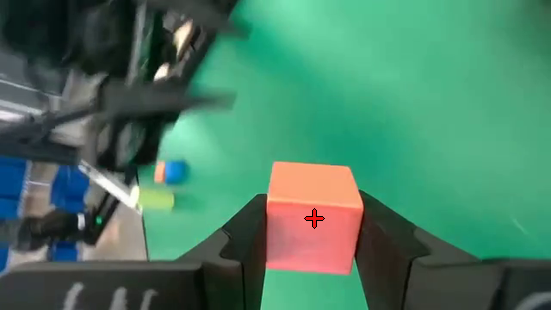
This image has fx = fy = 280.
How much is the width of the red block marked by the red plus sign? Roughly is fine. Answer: 29 millimetres.
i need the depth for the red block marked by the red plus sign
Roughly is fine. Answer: 86 millimetres.
